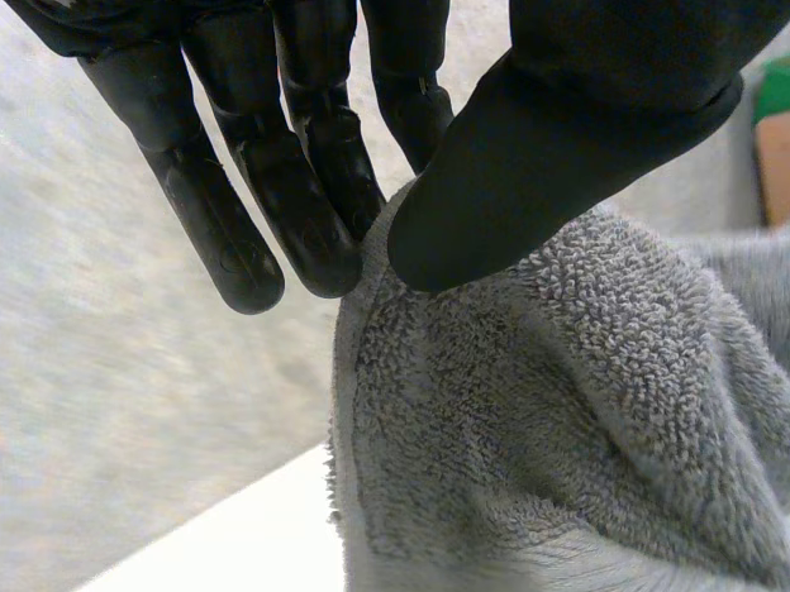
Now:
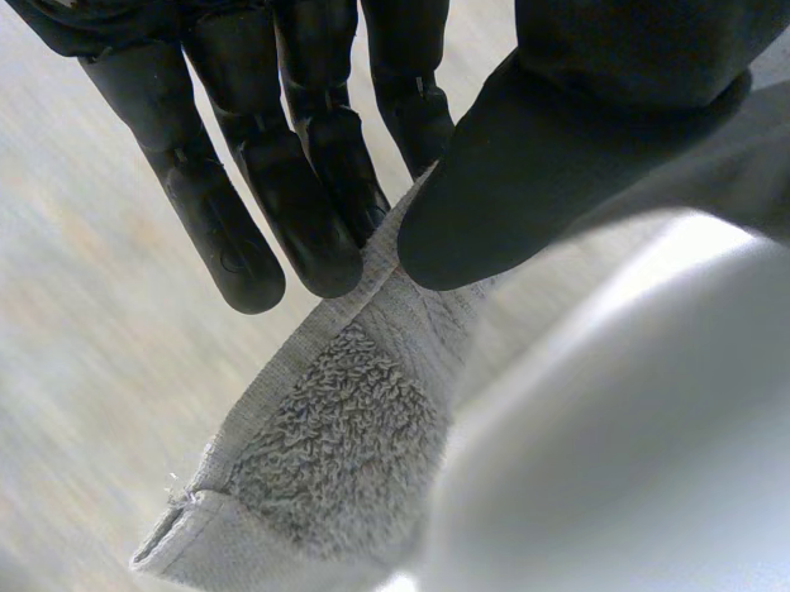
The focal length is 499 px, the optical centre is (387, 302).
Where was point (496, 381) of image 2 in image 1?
[297, 457]
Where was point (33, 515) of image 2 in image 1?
out of view
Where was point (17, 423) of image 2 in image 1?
out of view
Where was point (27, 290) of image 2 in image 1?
out of view
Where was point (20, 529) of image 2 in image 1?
out of view
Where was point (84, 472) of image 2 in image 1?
out of view
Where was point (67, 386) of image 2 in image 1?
out of view
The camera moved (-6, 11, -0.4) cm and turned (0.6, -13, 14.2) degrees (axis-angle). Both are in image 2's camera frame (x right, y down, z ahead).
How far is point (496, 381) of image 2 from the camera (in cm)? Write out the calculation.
Same point in image 1: (297, 457)
Lens distortion: small
With the camera's turn undone = (297, 457) rotated by (-0.6, 13, -14.2) degrees = (451, 465)
Disparity in y = 465 - 381 = 84 px
Pixels from centre = 465 - 302 = 163 px
Depth = (focal length · move down - pixels from centre · move ahead) / disparity = (499 · 11 - 163 · (-0.4)) / 84 = (5489 - (-65.2)) / 84 = 5554.2 / 84 = 66.1 cm
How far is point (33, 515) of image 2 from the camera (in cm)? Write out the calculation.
Same point in image 1: out of view, so can't triangulate
Estimated depth ≈ 50.5 cm
